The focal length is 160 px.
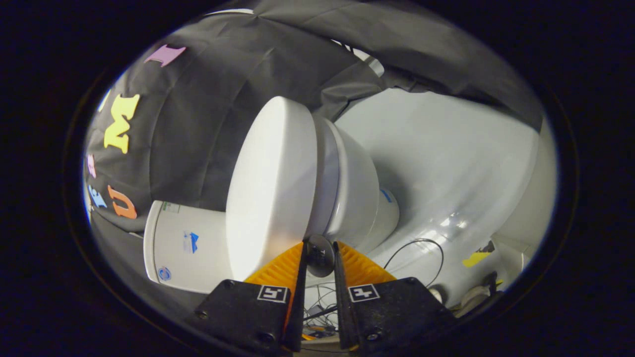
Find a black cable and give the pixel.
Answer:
[429, 240]

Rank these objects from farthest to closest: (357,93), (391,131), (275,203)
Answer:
1. (357,93)
2. (391,131)
3. (275,203)

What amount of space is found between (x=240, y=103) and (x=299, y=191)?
85.3 cm

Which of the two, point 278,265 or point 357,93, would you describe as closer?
point 278,265

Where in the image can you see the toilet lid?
[270,183]

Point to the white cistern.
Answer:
(186,245)

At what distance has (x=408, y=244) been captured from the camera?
1.147 ft

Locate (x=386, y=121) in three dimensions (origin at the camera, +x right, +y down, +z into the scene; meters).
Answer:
(0.245, -0.258, 0.532)

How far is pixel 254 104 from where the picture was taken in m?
0.739

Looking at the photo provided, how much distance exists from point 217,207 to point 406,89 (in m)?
1.427

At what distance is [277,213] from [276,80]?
0.871 m

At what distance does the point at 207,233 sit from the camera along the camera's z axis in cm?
36.2

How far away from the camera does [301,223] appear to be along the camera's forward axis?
142mm

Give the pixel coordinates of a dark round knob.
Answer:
(320, 258)

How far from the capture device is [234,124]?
2.475 feet

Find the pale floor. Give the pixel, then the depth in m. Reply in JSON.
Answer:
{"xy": [446, 163], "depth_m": 0.341}

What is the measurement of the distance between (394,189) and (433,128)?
0.265 m

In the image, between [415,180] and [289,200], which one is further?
[415,180]

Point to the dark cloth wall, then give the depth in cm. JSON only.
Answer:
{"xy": [198, 109], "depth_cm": 56.5}

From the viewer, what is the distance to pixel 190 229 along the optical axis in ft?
1.106

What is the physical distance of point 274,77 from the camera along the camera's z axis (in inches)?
25.62

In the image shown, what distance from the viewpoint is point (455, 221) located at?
28.0 centimetres

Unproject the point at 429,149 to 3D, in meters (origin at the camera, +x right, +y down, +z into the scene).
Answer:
(0.321, -0.105, 0.391)
